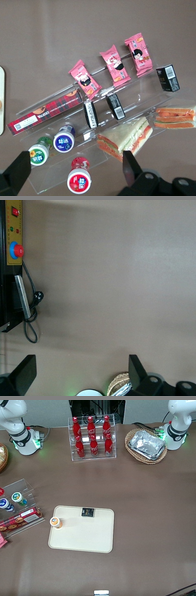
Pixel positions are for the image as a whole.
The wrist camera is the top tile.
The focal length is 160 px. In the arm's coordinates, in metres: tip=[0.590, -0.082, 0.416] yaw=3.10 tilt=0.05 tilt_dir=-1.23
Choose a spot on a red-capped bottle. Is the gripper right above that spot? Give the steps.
Red-capped bottle: pixel (79, 180)
Spot straight below the gripper: (87, 108)
Offset right in the image ≈ -0.019 m
Offset up in the image ≈ -0.155 m
Image right, in the arm's axes = (cos(yaw), sin(yaw)) = (cos(3.10), sin(3.10)) = (-0.999, 0.042)
Image up, in the arm's axes = (-sin(yaw), cos(yaw)) = (-0.042, -0.999)
Move = offset right × image right + offset up × image up = -0.019 × (-0.999, 0.042) + (-0.155) × (-0.042, -0.999) = (0.025, 0.154) m
Target = tip + move = (0.590, -0.082) + (0.025, 0.154) = (0.615, 0.072) m
Length of the move = √(0.025² + 0.154²) = 0.156 m
Lined up (within 0.02 m)? 0.156 ≥ 0.02, so no
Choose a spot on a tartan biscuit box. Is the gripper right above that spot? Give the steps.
Tartan biscuit box: pixel (47, 114)
Spot straight below the gripper: (87, 108)
Offset right in the image ≈ -0.118 m
Offset up in the image ≈ -0.017 m
Image right, in the arm's axes = (cos(yaw), sin(yaw)) = (cos(3.10), sin(3.10)) = (-0.999, 0.042)
Image up, in the arm's axes = (-sin(yaw), cos(yaw)) = (-0.042, -0.999)
Move = offset right × image right + offset up × image up = -0.118 × (-0.999, 0.042) + (-0.017) × (-0.042, -0.999) = (0.119, 0.012) m
Target = tip + move = (0.590, -0.082) + (0.119, 0.012) = (0.709, -0.070) m
Length of the move = √(0.119² + 0.012²) = 0.120 m
Lined up (within 0.02 m)? 0.120 ≥ 0.02, so no
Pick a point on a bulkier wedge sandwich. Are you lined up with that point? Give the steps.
Bulkier wedge sandwich: pixel (125, 137)
Spot straight below the gripper: (87, 108)
Offset right in the image ≈ 0.089 m
Offset up in the image ≈ -0.054 m
Image right, in the arm's axes = (cos(yaw), sin(yaw)) = (cos(3.10), sin(3.10)) = (-0.999, 0.042)
Image up, in the arm's axes = (-sin(yaw), cos(yaw)) = (-0.042, -0.999)
Move = offset right × image right + offset up × image up = 0.089 × (-0.999, 0.042) + (-0.054) × (-0.042, -0.999) = (-0.087, 0.058) m
Target = tip + move = (0.590, -0.082) + (-0.087, 0.058) = (0.503, -0.024) m
Length of the move = √((-0.087)² + 0.058²) = 0.105 m
Lined up (within 0.02 m)? 0.105 ≥ 0.02, so no
